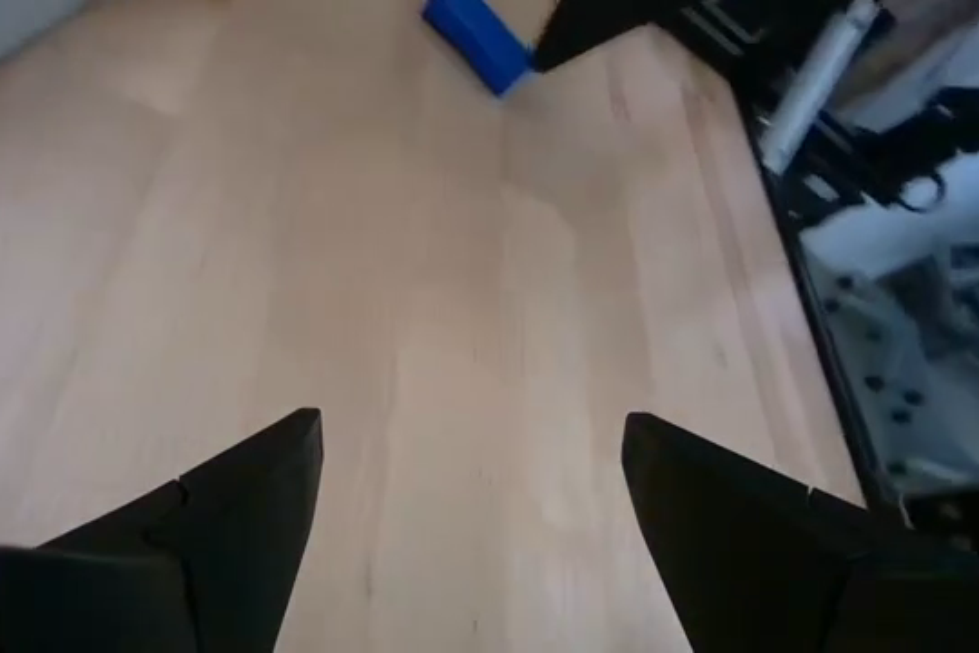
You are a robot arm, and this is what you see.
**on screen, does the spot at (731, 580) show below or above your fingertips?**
below

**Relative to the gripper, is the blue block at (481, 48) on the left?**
no

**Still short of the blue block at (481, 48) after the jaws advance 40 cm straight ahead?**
no

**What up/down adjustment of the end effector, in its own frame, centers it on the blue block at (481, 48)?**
9.2 cm up

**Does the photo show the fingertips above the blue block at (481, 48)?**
no

